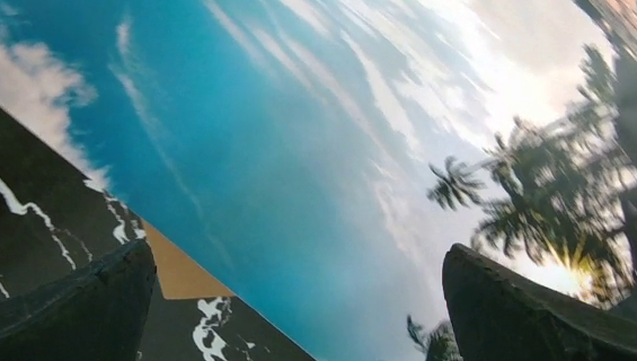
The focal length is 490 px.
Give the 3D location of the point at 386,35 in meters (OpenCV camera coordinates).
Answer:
(0.028, -0.060, 0.203)

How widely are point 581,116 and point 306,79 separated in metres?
0.115

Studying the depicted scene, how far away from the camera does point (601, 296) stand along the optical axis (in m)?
0.225

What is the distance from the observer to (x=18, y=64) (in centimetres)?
22.2

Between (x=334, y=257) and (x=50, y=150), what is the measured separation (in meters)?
0.149

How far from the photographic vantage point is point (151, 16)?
0.688ft

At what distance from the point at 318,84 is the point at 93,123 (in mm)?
108

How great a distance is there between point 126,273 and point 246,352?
5.93 inches

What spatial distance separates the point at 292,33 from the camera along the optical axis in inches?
8.13

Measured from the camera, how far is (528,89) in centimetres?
20.3

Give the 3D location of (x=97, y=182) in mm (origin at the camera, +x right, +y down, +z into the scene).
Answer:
(-108, 1, 235)

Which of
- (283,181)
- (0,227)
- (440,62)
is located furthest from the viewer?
(0,227)

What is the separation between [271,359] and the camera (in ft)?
0.845

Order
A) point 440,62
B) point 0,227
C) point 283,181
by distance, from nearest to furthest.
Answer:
point 440,62
point 283,181
point 0,227

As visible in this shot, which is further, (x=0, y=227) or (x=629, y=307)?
(x=0, y=227)

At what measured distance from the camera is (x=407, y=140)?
214mm

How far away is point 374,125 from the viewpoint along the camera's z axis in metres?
0.214

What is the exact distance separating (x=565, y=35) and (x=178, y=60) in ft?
0.527

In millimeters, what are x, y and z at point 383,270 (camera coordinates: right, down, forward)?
(31, 43, 233)

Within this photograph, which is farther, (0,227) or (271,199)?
(0,227)

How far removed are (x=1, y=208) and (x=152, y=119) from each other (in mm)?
102

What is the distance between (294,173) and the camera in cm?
22.3
